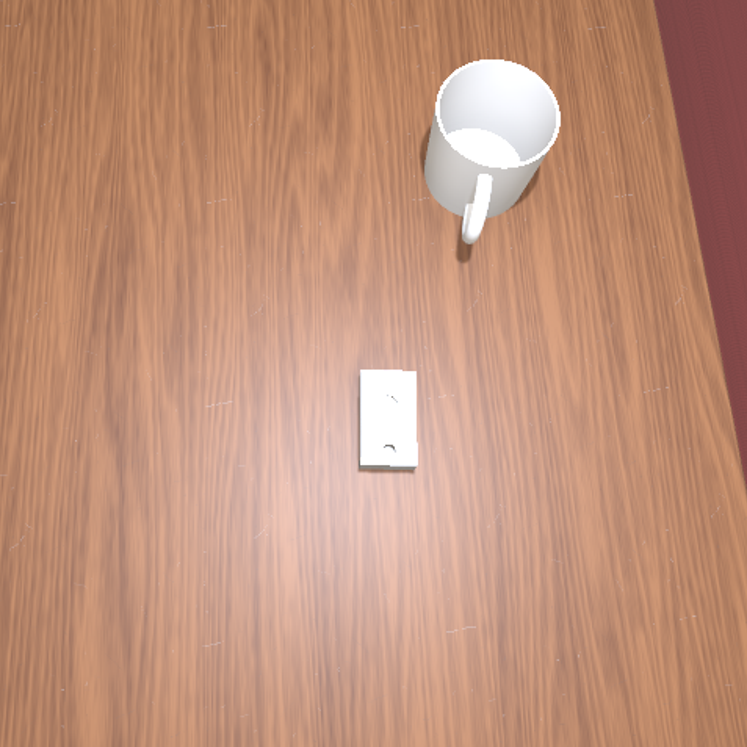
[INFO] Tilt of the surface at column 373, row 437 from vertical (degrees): 90
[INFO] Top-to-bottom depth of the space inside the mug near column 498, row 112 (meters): 0.07
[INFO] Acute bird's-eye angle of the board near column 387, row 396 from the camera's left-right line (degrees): 90
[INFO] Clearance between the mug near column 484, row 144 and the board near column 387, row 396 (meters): 0.09
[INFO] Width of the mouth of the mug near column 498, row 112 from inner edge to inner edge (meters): 0.08
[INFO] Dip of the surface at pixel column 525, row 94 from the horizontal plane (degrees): 88
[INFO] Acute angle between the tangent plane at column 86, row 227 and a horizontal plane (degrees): 0
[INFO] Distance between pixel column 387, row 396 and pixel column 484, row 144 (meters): 0.21
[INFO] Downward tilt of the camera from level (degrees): 73
